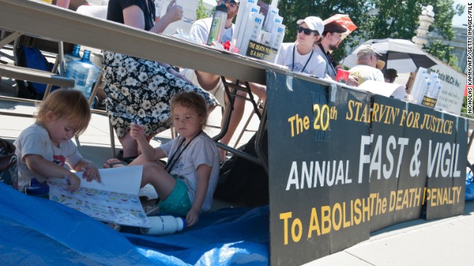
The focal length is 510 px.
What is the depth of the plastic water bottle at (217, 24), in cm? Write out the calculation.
Endpoints: (221, 2), (211, 45)
True size ≈ 25.4 cm
Size in the image = sqrt((221 - 211)^2 + (45 - 2)^2) = 44 px
Depth = focal length * true size / size in the image = 510 * 25.4 / 44 = 294.4 cm
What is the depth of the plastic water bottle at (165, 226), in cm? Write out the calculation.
Endpoints: (141, 228), (185, 226)
True size ≈ 22.3 cm
Size in the image = sqrt((185 - 141)^2 + (228 - 226)^2) = 44 px
Depth = focal length * true size / size in the image = 510 * 22.3 / 44 = 258.5 cm
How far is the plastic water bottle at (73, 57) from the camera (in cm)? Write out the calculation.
Endpoints: (79, 45), (65, 67)
True size ≈ 34.5 cm
Size in the image = sqrt((79 - 65)^2 + (67 - 45)^2) = 26 px
Depth = focal length * true size / size in the image = 510 * 34.5 / 26 = 676.7 cm
